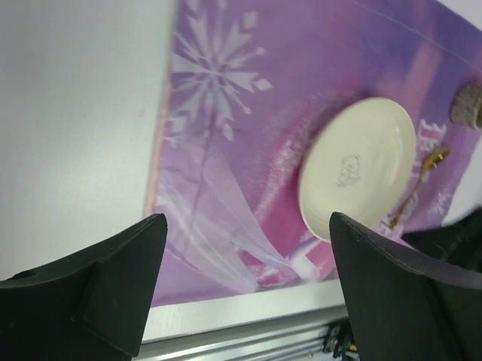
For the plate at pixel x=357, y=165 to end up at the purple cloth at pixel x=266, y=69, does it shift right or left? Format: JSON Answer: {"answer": "left"}
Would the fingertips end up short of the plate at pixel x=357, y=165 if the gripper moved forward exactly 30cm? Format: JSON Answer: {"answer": false}
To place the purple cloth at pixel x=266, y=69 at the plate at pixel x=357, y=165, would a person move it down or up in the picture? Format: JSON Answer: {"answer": "down"}
